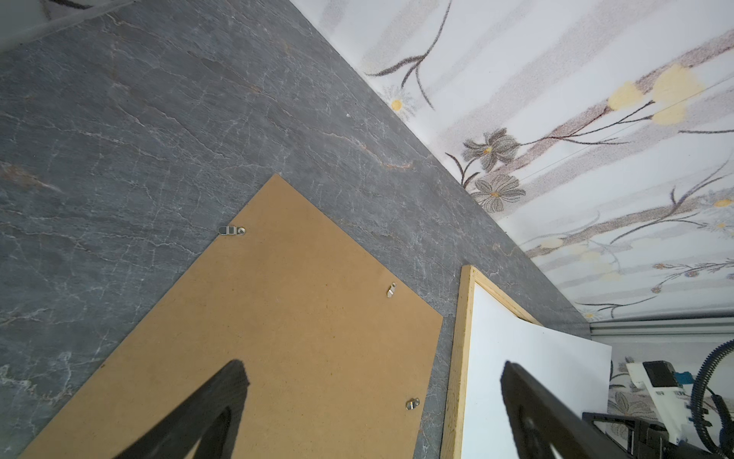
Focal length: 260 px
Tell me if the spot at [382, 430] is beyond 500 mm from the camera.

no

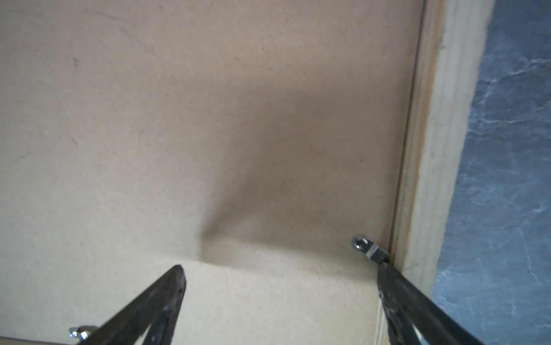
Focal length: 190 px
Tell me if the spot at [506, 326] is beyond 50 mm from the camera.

yes

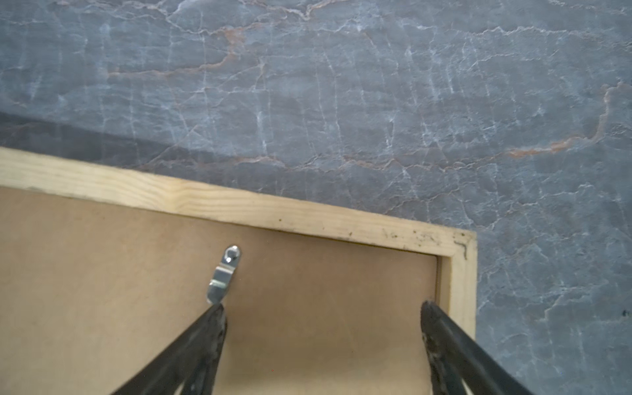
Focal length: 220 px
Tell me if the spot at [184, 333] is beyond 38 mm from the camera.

yes

